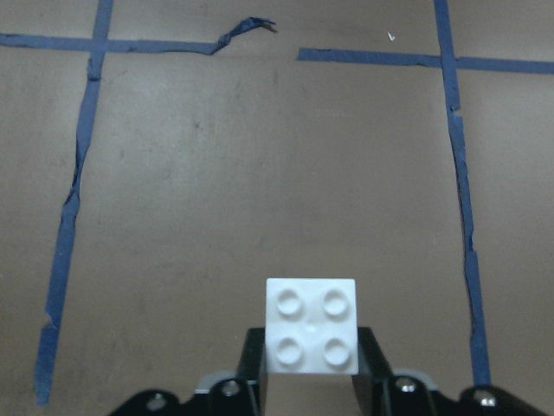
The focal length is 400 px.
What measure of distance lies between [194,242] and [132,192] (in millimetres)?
50

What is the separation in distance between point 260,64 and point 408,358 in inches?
8.19

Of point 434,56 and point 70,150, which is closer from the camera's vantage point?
point 70,150

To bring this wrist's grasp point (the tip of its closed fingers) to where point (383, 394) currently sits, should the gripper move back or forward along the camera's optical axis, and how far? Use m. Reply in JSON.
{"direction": "back", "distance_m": 0.050}

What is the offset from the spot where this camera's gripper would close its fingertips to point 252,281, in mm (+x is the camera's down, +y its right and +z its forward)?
(-16, -28, 74)

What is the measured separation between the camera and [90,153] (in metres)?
0.252

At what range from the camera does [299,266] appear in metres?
0.237

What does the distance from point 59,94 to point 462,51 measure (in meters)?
0.278

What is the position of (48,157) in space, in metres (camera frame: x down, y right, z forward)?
(-0.030, -0.146, 0.250)

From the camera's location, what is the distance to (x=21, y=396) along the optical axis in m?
0.212

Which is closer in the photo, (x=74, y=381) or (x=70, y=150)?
(x=74, y=381)

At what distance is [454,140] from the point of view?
10.41 inches

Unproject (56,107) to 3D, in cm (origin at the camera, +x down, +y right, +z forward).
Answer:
(-6.4, -14.7, 25.9)

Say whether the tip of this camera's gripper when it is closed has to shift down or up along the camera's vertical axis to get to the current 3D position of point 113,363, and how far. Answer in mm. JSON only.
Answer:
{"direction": "down", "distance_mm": 26}

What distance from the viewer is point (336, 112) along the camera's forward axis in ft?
0.875

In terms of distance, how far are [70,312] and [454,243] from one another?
0.228 m

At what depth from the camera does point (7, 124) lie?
0.255 meters

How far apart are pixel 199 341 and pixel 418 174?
168 millimetres

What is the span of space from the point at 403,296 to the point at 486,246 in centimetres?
6.2

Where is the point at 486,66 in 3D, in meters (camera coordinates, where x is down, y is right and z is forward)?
(-0.098, 0.145, 0.282)

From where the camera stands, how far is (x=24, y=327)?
22.2cm

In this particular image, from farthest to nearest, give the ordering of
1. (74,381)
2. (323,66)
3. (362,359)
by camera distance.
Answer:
(323,66) → (74,381) → (362,359)

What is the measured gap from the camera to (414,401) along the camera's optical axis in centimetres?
10.5

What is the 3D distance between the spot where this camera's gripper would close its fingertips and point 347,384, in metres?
0.076

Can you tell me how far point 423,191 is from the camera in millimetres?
254

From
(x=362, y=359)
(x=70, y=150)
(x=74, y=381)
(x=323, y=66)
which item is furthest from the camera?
(x=323, y=66)
